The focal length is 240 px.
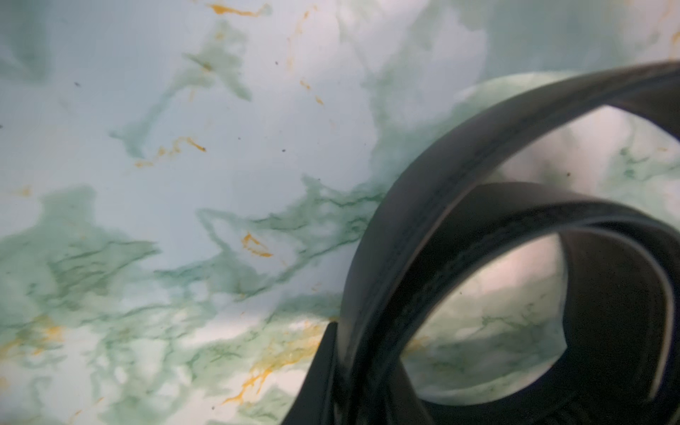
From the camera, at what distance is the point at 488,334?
11.6 cm

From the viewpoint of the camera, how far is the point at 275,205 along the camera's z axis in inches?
3.40

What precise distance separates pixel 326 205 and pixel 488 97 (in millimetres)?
68

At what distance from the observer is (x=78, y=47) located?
0.222ft

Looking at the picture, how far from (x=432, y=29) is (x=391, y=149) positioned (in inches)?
1.47

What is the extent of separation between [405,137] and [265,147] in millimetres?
49

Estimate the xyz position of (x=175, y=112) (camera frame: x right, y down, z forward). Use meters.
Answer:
(-0.055, -0.026, 0.075)

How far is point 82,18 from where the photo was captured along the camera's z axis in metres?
0.066

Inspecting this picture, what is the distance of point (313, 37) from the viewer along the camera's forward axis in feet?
0.241

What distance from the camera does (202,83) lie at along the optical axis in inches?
2.89

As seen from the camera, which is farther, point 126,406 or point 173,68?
point 126,406

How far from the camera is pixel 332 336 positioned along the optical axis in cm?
8.3

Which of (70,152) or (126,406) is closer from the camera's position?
(70,152)

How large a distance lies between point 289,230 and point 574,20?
0.120 metres

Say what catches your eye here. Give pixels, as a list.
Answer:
- strap (441, 206)

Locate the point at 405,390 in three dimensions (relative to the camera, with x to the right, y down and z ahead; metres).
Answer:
(0.014, 0.047, 0.062)

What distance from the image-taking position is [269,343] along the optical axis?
102 mm

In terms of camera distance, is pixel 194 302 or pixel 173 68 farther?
pixel 194 302
